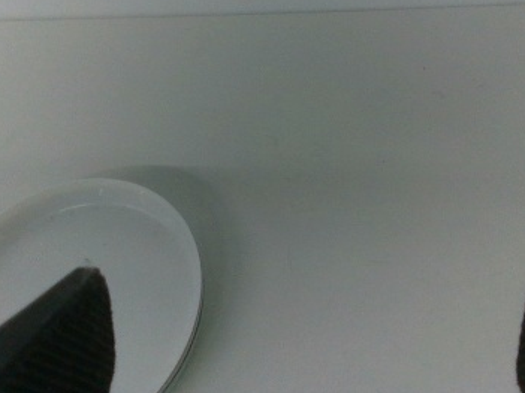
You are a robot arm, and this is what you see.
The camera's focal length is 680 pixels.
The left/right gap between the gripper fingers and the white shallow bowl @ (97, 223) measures 14 cm to the left.
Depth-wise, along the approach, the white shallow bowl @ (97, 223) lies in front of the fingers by 35 cm.
